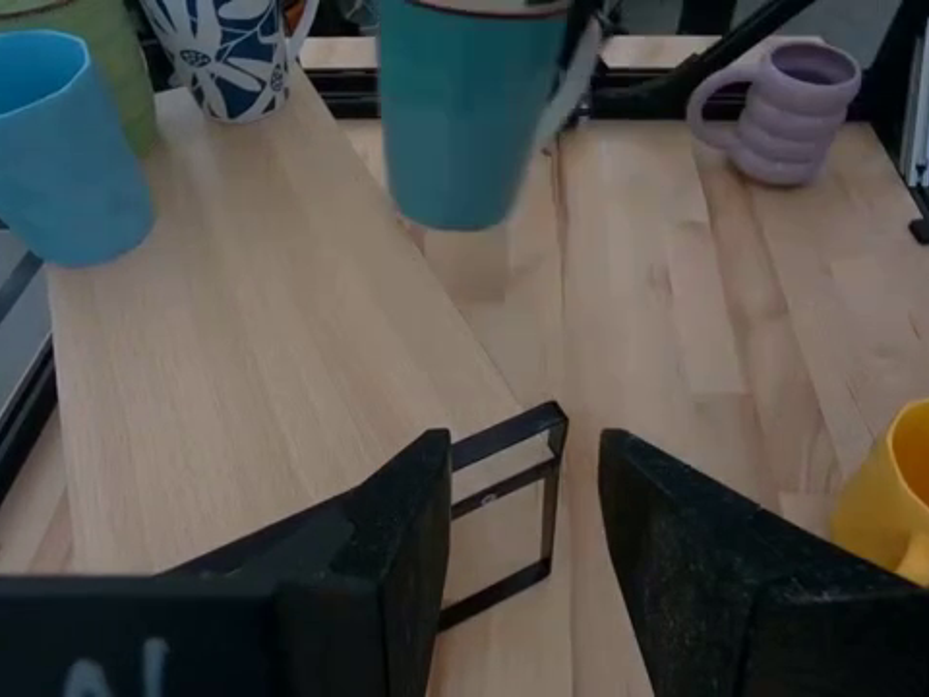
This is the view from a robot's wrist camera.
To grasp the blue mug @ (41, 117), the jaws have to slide left.
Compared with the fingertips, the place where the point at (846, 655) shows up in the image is lower.
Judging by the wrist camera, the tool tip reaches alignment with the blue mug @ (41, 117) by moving up.
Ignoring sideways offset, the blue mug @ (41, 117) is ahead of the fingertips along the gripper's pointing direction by 21 centimetres.
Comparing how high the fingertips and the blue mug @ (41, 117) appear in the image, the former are lower.
